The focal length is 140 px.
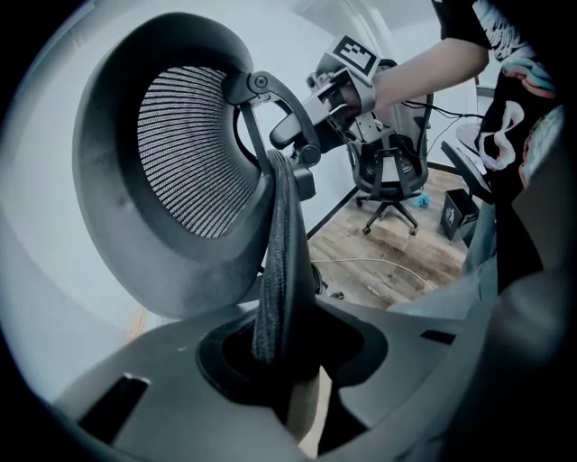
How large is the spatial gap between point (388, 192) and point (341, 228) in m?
0.559

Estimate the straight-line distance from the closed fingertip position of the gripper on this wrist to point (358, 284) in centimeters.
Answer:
92.7

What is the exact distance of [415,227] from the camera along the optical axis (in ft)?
2.655

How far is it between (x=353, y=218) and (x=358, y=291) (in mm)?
672

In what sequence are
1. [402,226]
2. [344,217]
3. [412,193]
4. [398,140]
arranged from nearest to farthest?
[398,140] < [412,193] < [402,226] < [344,217]

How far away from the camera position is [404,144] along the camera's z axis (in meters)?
0.517

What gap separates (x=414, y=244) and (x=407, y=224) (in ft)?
0.649

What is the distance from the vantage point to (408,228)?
87.4 cm

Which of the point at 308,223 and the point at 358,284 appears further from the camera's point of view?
the point at 308,223

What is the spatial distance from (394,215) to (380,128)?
1.169m

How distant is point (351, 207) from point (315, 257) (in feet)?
2.112

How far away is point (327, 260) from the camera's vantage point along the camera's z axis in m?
1.076

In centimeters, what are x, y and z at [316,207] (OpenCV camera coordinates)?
(26.3, -20.6, 122.3)

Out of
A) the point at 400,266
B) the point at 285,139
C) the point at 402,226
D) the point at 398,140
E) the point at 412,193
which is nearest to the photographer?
the point at 285,139

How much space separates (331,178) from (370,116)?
111.9 cm

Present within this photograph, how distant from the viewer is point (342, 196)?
1.332 metres

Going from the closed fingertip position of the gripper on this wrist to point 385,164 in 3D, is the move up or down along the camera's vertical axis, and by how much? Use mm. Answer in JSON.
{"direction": "up", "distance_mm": 412}

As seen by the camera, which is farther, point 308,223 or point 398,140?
point 308,223

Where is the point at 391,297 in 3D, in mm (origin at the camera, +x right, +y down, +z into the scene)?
(645, 424, 675)

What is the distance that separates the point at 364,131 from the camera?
160mm

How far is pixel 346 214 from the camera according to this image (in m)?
1.290

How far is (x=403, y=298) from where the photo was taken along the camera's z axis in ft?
2.077

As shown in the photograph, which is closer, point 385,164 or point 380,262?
point 385,164

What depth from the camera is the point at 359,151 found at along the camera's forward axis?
0.690 metres

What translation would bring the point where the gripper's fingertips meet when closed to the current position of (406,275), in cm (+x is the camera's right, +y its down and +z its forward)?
(76.7, 25.1, 59.3)

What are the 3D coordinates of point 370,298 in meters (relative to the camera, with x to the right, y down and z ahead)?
(0.531, 0.442, 0.740)
